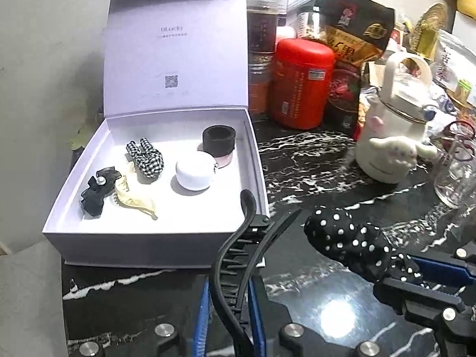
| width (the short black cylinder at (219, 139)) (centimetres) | 4.1 |
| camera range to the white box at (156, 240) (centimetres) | 20.6 |
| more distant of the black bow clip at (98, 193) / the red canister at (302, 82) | red canister |
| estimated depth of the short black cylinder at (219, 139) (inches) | 11.8 |
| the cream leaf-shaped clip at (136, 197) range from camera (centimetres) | 28.1 |
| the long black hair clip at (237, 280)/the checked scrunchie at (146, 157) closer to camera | long black hair clip |
